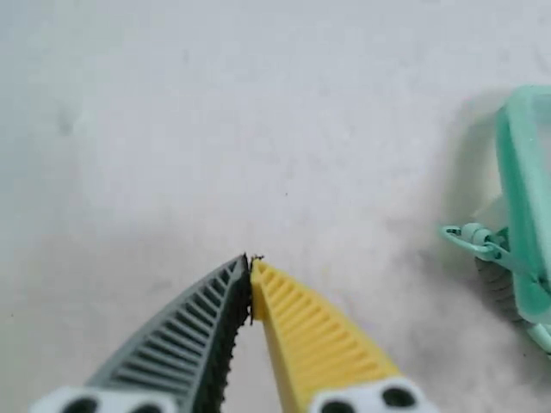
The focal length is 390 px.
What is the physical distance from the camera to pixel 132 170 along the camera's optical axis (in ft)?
0.73

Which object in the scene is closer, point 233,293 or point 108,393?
point 108,393

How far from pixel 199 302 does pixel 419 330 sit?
0.13 meters

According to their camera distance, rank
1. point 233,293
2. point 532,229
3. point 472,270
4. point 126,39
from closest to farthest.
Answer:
point 233,293
point 532,229
point 472,270
point 126,39

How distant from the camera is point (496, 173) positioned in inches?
8.23

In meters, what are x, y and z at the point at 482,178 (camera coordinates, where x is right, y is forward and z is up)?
(0.111, 0.209, 0.015)

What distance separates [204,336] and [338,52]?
19.8 centimetres

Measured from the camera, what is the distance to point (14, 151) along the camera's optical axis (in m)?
0.23

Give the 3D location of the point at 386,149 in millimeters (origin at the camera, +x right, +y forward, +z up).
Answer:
(62, 217, 32)

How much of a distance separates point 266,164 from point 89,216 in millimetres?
102

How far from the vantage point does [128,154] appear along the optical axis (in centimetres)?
22.7

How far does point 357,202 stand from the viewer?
0.21m

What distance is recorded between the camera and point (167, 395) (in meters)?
0.08

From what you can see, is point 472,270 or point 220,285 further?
point 472,270

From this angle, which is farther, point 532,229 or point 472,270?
point 472,270

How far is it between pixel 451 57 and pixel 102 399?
0.798 feet

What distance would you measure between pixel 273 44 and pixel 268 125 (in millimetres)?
55

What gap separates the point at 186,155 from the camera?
22.4 centimetres

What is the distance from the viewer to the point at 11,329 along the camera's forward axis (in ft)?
0.67

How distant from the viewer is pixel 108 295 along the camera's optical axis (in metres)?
0.20

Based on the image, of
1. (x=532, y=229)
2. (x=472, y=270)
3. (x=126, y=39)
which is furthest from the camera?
(x=126, y=39)

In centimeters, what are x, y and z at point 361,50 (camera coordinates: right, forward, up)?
(5.2, 23.6, 9.5)

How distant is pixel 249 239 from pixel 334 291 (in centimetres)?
5.2
